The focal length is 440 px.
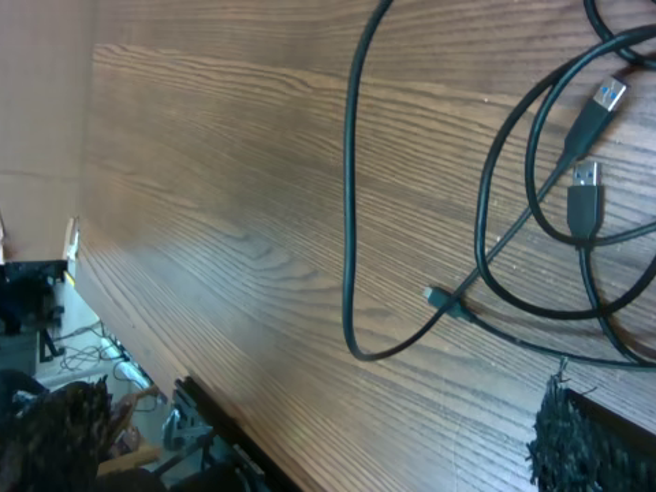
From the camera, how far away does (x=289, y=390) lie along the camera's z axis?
1.376 ft

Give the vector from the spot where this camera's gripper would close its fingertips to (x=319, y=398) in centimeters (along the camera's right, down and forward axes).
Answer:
(-0.7, 10.0, 29.8)

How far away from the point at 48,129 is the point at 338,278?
0.60 metres

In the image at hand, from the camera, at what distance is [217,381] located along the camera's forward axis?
501 millimetres

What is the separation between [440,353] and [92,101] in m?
0.69

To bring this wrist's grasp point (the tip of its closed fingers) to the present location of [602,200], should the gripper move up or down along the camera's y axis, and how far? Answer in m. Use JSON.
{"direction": "up", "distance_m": 0.059}

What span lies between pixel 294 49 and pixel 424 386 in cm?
30.2

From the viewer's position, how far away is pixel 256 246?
443 millimetres

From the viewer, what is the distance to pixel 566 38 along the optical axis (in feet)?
0.81

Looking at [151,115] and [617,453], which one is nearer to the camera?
[617,453]

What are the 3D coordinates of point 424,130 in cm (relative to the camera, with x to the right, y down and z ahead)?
(6.7, -8.1, 31.0)

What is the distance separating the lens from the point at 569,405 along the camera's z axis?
8.5cm

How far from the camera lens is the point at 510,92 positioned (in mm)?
269

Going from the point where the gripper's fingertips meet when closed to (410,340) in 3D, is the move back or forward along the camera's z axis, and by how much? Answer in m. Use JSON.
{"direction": "forward", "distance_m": 0.203}

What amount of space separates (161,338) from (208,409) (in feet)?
0.47

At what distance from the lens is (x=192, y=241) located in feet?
1.71

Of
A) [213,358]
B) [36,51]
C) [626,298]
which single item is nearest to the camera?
[626,298]

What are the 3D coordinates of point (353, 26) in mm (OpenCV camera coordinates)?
(20, -173, 348)

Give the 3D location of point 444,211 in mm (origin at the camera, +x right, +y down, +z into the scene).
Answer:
(80, -24, 303)

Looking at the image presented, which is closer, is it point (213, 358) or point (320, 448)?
point (320, 448)

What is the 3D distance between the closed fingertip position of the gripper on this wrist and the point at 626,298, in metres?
0.21

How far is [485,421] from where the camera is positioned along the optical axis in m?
0.29

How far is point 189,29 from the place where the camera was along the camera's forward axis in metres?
0.51

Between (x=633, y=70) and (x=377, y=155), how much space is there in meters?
0.16

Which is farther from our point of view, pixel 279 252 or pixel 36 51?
pixel 36 51

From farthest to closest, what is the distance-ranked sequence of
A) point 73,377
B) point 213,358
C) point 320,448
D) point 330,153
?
point 73,377, point 213,358, point 320,448, point 330,153

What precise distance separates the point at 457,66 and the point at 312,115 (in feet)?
0.44
